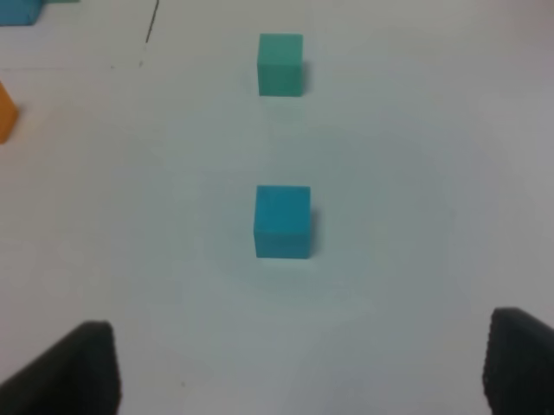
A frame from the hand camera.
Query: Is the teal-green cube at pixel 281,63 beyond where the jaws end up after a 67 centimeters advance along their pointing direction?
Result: Nope.
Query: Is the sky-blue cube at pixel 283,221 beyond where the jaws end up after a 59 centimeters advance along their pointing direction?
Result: Nope.
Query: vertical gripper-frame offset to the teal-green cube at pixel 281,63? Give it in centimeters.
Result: Up by 1.1 centimeters.
